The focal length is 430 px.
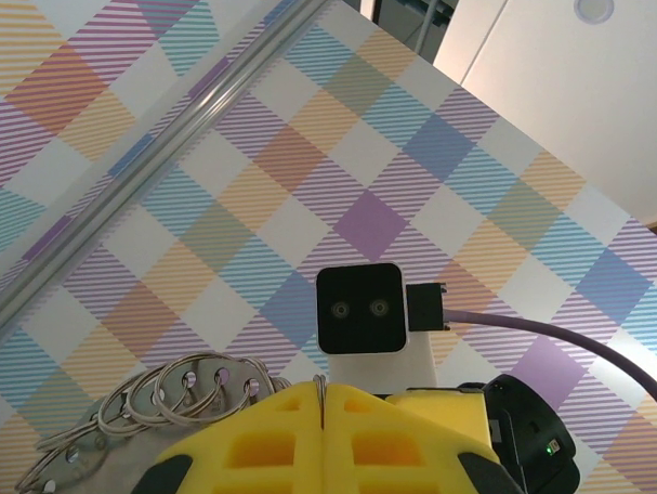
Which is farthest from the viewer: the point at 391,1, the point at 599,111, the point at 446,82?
the point at 391,1

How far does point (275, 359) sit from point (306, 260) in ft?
0.52

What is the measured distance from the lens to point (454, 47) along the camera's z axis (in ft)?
7.34

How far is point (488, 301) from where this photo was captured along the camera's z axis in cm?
66.3

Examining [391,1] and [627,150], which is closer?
[627,150]

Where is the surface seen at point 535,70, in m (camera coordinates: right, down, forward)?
(0.964, -0.821, 1.986)

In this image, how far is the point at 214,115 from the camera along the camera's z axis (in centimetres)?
70.5

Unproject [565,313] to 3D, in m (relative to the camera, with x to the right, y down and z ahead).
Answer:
(0.366, 0.103, 0.660)

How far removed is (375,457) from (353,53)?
0.76 m

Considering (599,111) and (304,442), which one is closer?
(304,442)

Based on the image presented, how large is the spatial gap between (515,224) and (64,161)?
66.6 cm

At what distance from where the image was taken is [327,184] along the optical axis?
2.279ft

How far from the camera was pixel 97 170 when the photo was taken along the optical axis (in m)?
0.62

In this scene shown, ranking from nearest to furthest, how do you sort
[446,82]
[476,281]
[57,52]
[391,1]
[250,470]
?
[250,470], [57,52], [476,281], [446,82], [391,1]

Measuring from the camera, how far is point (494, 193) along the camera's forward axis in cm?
69.0

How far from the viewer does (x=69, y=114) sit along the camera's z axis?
19.92 inches

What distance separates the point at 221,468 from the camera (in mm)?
60

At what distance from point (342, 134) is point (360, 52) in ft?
0.51

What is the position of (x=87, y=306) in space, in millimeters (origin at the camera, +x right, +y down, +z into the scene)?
(-381, 93, 658)

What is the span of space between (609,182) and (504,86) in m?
0.76

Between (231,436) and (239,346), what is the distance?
0.61 metres

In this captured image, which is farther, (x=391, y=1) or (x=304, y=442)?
(x=391, y=1)

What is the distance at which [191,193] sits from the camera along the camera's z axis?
692 mm
